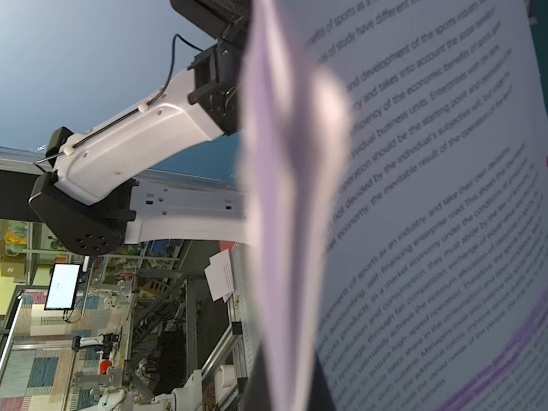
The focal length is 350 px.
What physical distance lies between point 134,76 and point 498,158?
0.70 meters

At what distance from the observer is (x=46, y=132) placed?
0.74 metres

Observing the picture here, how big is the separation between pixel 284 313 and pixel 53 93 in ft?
2.52

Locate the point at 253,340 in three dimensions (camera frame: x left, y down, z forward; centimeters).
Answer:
(4.8, 29.0, 91.8)

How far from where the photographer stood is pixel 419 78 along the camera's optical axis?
0.358 ft

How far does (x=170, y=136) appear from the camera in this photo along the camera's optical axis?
1.139 feet

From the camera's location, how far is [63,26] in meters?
0.59

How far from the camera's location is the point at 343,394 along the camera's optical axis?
114 mm

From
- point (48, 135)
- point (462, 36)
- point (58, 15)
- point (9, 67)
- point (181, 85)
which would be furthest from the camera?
point (48, 135)

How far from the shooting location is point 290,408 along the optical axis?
0.238 ft

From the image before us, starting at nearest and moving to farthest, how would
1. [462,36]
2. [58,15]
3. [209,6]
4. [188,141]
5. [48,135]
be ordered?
[462,36] → [209,6] → [188,141] → [58,15] → [48,135]

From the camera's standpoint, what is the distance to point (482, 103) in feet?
0.42

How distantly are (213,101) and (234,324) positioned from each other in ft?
2.61

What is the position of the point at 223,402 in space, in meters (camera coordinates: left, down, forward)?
(0.126, 0.453, 1.000)

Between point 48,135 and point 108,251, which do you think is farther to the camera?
point 48,135

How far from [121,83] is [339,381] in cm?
71.9

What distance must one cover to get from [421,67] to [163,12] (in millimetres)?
619

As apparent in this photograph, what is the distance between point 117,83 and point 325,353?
28.32 inches

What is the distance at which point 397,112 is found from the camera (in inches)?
4.28

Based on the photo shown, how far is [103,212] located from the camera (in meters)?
0.43

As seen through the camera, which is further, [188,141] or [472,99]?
[188,141]

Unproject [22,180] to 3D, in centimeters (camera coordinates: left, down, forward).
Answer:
(61.1, -6.4, 87.4)

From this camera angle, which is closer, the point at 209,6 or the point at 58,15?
the point at 209,6
